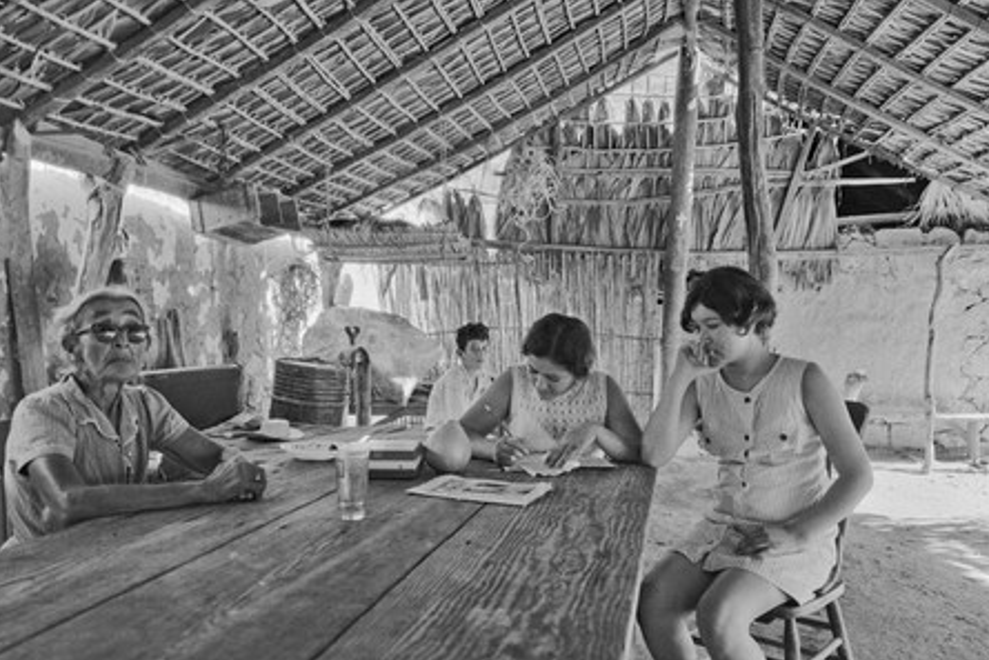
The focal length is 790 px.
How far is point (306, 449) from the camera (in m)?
2.639
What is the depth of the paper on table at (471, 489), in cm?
209.6
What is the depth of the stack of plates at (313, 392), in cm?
357.8
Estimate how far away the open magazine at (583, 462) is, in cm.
244.1
